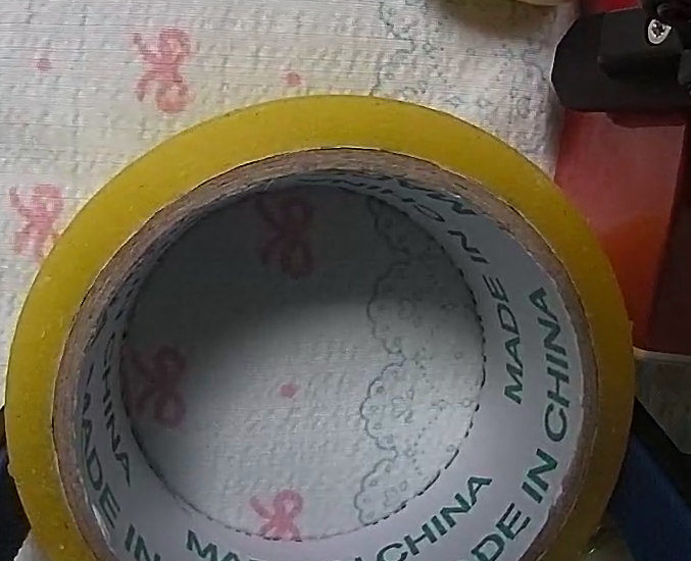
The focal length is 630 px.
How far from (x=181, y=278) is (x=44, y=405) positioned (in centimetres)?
4.3

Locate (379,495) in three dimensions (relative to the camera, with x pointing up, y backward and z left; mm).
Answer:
(-45, -125, -7)

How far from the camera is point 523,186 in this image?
0.273 feet

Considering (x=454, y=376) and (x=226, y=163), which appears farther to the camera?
(x=454, y=376)

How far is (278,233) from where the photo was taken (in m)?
0.115

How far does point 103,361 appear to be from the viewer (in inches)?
3.48

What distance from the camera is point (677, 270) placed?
0.300ft

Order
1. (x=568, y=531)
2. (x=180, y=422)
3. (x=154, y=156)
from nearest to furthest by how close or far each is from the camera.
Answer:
(x=154, y=156)
(x=568, y=531)
(x=180, y=422)

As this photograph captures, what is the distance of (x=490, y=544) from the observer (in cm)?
10.0

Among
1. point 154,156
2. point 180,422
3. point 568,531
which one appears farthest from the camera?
point 180,422

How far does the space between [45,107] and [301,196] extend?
0.051m

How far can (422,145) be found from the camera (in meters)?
0.079

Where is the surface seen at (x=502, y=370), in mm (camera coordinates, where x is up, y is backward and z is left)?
(-18, -118, -30)

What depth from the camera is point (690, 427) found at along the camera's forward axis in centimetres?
13.6

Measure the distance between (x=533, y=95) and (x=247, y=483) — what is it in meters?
0.097

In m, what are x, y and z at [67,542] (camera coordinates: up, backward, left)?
(-0.038, -0.078, 0.039)

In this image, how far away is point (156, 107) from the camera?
107mm

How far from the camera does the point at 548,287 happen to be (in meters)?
0.090

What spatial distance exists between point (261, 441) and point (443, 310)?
44 millimetres

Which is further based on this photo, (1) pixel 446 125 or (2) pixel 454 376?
(2) pixel 454 376

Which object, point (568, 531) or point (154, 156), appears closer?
point (154, 156)

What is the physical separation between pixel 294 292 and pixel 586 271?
0.054 metres

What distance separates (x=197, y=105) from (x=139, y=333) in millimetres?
43
